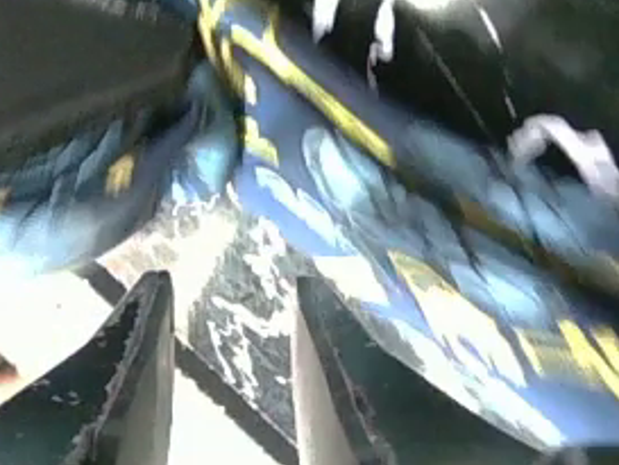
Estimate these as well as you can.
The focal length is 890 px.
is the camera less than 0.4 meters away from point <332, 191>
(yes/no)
yes

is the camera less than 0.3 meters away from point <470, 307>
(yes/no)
yes

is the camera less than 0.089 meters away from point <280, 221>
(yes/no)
no

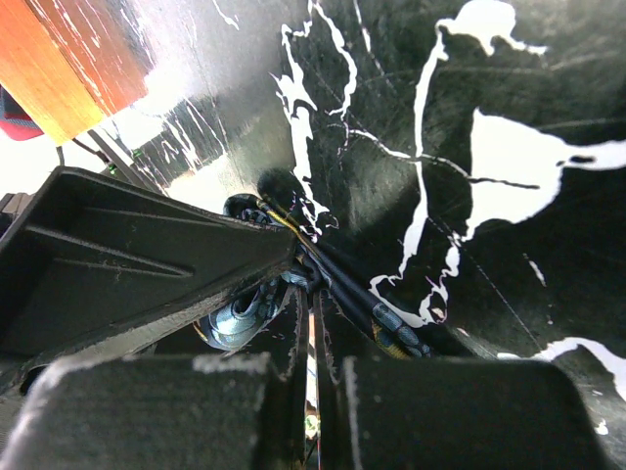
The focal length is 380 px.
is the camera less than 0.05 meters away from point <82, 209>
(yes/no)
no

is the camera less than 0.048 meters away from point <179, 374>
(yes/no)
yes

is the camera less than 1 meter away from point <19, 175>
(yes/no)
yes

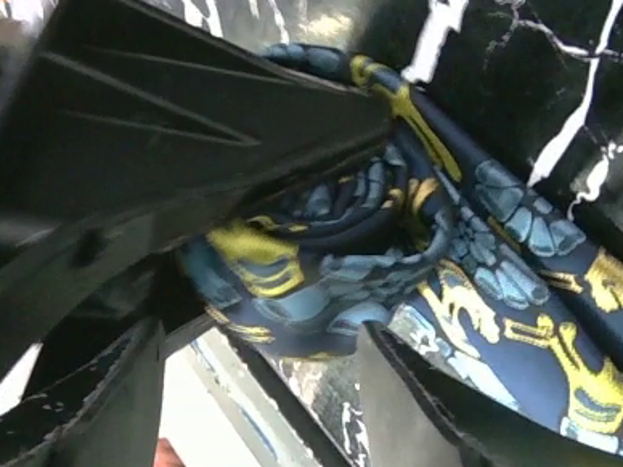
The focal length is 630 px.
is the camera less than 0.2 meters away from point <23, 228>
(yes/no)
yes

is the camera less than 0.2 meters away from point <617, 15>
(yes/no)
yes

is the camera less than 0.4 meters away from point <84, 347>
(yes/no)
yes

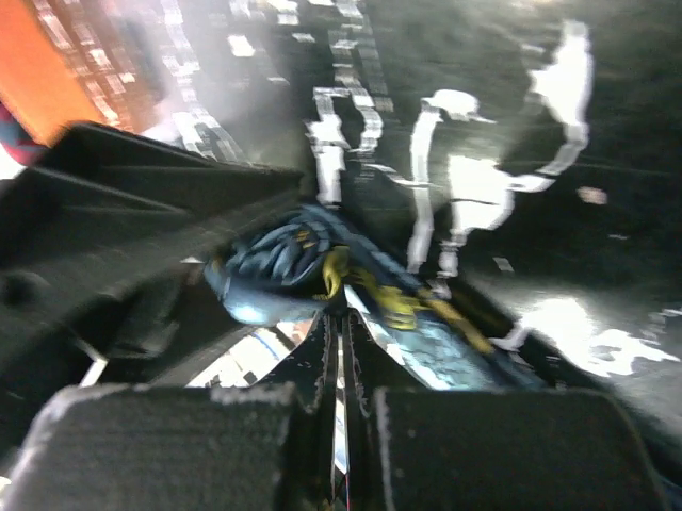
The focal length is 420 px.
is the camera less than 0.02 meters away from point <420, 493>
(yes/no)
no

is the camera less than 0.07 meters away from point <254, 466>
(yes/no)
yes

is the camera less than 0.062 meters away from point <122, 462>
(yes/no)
yes

